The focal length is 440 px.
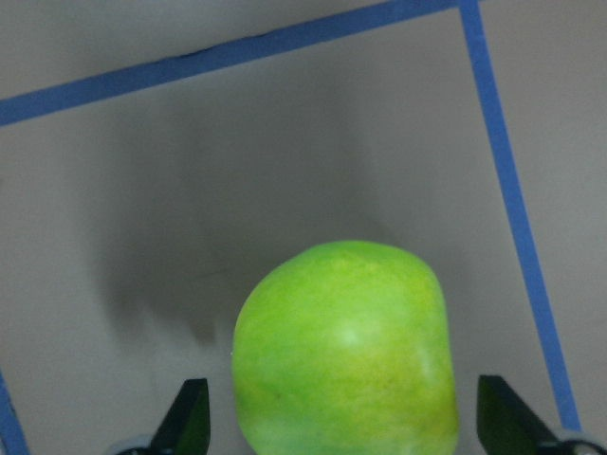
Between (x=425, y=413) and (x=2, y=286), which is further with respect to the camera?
(x=2, y=286)

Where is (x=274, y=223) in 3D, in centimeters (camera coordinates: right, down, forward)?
(-1.4, -0.3, 19.0)

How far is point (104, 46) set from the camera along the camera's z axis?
176 millimetres

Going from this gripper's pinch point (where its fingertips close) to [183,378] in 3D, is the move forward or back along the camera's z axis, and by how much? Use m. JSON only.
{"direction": "forward", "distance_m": 0.026}

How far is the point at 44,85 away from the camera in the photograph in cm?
17.3

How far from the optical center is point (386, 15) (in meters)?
0.194

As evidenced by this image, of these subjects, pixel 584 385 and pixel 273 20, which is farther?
pixel 584 385

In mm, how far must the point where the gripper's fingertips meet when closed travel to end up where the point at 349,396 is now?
35

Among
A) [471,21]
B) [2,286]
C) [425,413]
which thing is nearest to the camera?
[425,413]

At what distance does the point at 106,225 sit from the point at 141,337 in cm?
4.9

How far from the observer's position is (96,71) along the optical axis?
0.576ft

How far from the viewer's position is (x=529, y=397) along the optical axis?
0.215 metres

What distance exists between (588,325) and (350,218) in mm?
134

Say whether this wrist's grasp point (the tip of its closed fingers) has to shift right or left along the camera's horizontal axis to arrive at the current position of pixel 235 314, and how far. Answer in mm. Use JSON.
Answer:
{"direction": "left", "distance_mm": 43}

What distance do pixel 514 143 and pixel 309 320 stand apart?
14.1cm

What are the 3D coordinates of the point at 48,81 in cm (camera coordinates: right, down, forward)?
(-10.2, -5.9, 17.3)

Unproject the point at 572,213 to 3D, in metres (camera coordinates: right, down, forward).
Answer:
(0.130, -0.008, 0.214)

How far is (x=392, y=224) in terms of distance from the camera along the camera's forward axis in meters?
0.199

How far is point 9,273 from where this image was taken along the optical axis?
0.173 metres

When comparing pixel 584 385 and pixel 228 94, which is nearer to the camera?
pixel 228 94

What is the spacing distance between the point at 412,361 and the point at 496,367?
103 millimetres

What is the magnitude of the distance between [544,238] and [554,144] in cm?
4.5

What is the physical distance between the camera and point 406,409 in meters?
0.130

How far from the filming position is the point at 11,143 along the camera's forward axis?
6.75 inches

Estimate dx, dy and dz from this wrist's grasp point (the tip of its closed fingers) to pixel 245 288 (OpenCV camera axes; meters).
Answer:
(-0.039, -0.032, 0.029)

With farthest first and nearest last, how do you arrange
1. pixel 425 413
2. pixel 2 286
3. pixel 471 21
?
pixel 471 21 → pixel 2 286 → pixel 425 413

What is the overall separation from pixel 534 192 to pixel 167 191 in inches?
6.64
